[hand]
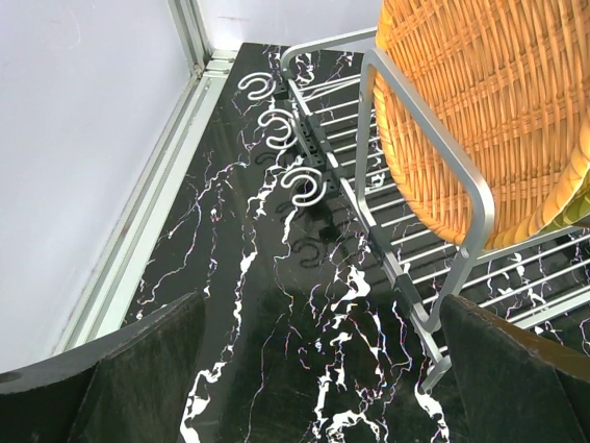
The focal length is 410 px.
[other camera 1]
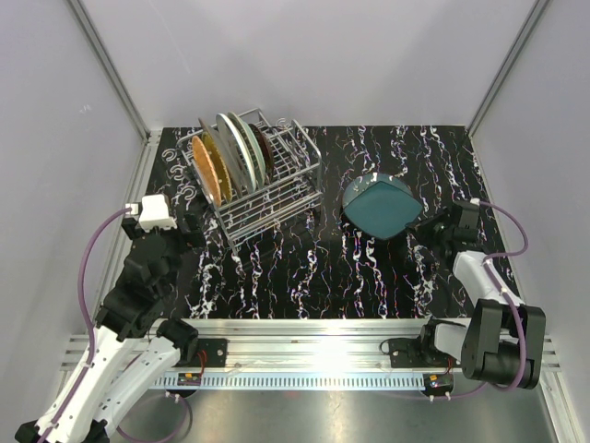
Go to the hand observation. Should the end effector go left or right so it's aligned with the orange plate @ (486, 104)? right
